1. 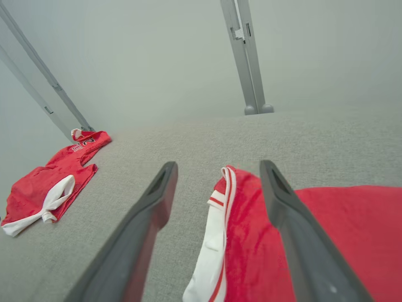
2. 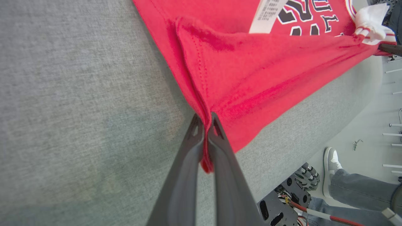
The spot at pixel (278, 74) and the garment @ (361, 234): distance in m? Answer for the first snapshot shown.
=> It's about 0.585 metres.
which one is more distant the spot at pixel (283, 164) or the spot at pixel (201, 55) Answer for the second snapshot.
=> I'd go with the spot at pixel (283, 164).
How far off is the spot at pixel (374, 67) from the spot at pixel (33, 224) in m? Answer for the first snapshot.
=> About 0.884 metres.
